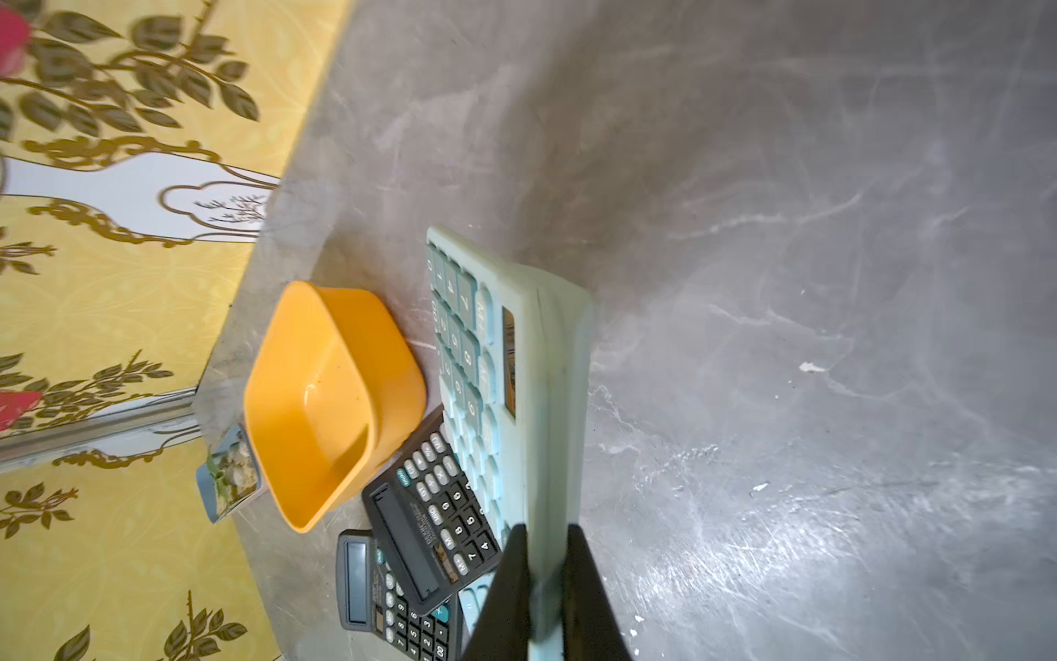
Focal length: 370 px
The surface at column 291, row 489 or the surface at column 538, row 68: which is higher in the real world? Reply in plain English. The surface at column 291, row 489 is higher.
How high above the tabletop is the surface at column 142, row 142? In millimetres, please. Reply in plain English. It's 116 mm up.
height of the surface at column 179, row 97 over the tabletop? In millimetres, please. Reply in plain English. Its height is 96 mm.
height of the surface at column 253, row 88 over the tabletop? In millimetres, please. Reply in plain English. It's 44 mm up.
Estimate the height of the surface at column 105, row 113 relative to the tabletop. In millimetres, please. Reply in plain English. It's 141 mm up.
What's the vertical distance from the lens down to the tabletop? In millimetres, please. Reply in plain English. It's 231 mm up.
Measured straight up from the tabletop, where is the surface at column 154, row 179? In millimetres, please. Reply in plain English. It's 104 mm up.
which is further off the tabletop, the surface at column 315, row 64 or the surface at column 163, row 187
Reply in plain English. The surface at column 163, row 187 is higher.
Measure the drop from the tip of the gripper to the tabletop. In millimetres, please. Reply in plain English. The tips are 158 mm up.
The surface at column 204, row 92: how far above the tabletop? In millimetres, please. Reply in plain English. It's 80 mm up.
